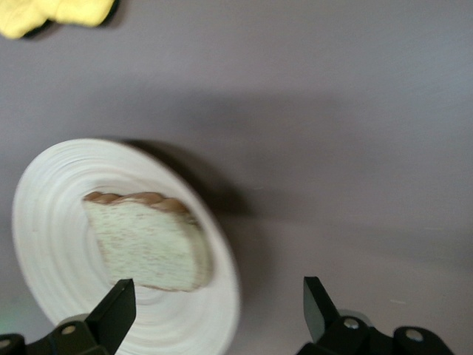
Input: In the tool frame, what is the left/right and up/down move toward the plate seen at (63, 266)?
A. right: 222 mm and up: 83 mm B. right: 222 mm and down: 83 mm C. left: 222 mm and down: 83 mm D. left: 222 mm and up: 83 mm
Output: C
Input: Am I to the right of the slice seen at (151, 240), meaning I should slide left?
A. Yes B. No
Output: A
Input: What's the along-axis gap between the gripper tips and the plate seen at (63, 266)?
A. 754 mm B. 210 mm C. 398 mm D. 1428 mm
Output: B
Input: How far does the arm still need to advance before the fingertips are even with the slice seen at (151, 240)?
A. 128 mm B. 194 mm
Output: A
